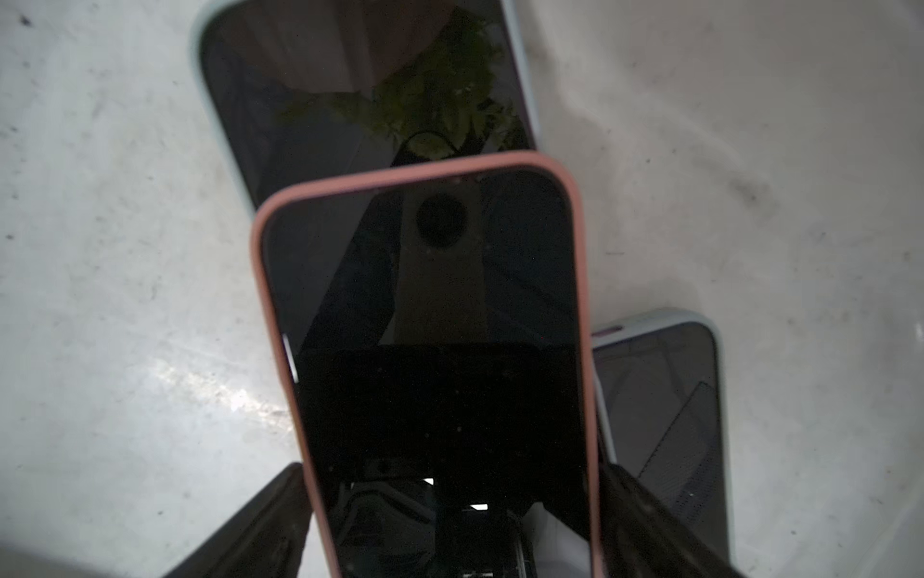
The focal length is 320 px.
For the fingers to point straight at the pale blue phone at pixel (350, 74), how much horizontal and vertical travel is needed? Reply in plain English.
2.5 centimetres left and 9.6 centimetres up in the gripper's frame.
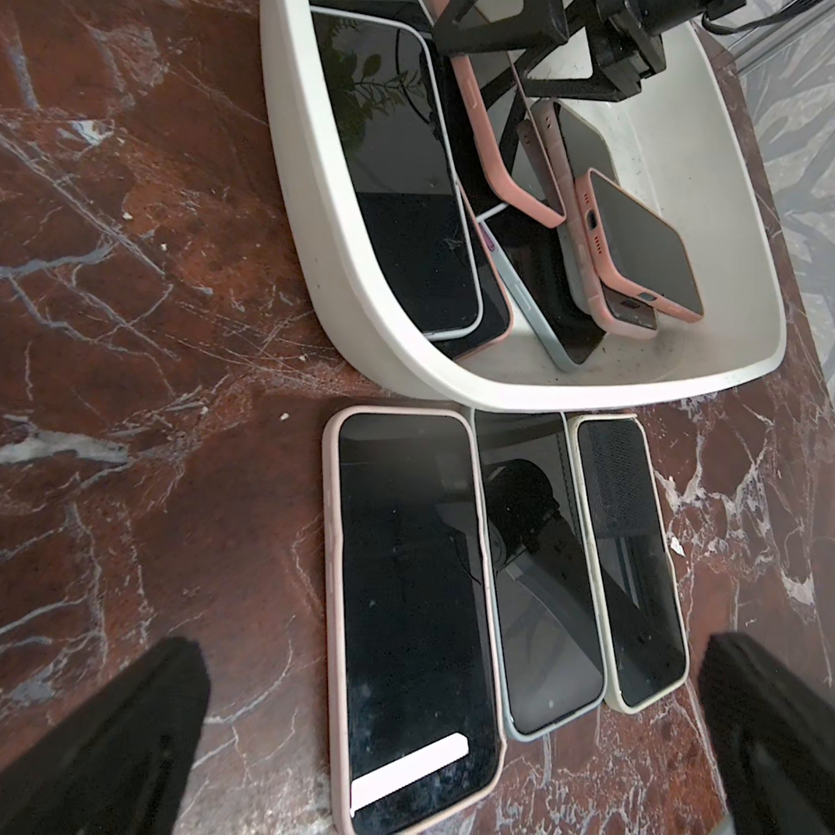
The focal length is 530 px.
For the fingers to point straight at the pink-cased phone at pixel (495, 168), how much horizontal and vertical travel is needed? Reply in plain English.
2.3 centimetres right and 5.1 centimetres up in the gripper's frame.
